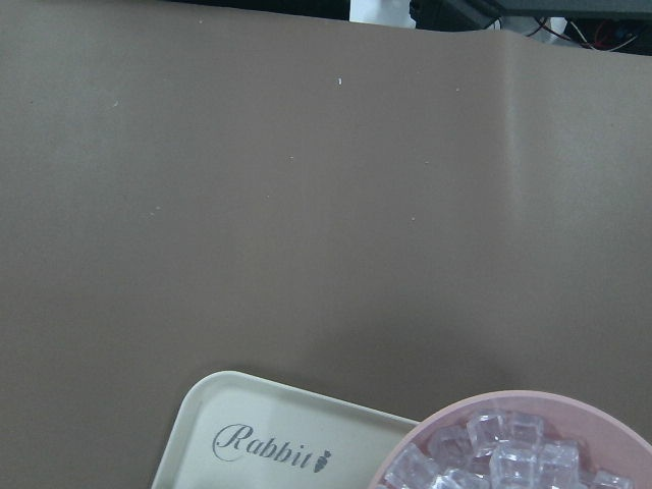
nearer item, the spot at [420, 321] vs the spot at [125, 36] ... the spot at [420, 321]
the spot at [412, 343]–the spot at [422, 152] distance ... 17.5 centimetres
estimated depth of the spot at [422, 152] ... 43.7 centimetres
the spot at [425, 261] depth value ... 40.4 centimetres
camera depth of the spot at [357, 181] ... 42.8 centimetres
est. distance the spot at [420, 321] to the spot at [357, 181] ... 13.5 centimetres
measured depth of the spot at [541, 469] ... 29.4 centimetres
